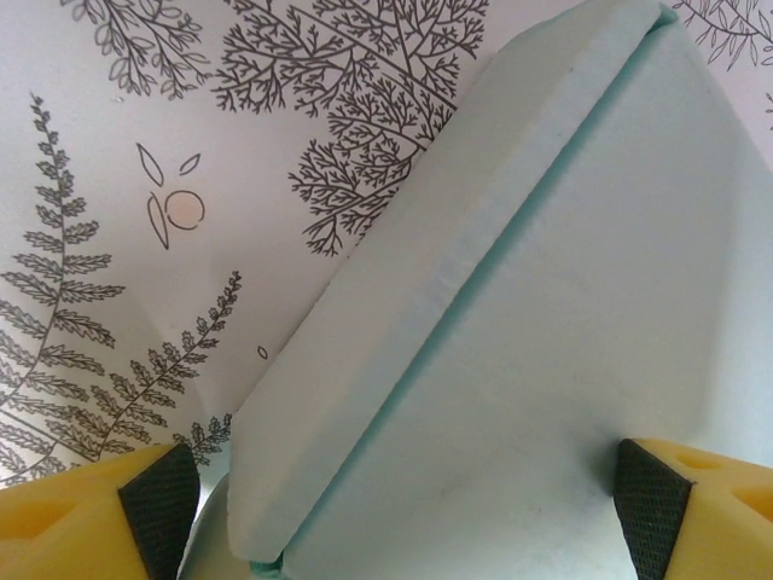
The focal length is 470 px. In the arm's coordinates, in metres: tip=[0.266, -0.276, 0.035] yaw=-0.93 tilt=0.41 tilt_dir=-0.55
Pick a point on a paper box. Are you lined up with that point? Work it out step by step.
Paper box: pixel (557, 296)
Where the gripper would land: (399, 463)
Offset right in the picture: about 0.024 m
Offset up in the picture: about 0.036 m
Picture right, in the arm's axes = (cos(yaw), sin(yaw)) = (cos(-0.93), sin(-0.93)) = (0.598, -0.802)
Picture up, in the arm's axes = (-sin(yaw), cos(yaw)) = (0.802, 0.598)
Move = offset right * picture right + offset up * picture up = 0.024 * (0.598, -0.802) + 0.036 * (0.802, 0.598) = (0.043, 0.002) m
New position = tip + move = (0.266, -0.276) + (0.043, 0.002) = (0.309, -0.274) m
Length of the move = sqrt(0.043^2 + 0.002^2) = 0.043 m
Lined up (within 0.02 m)? 0.043 >= 0.02, so no
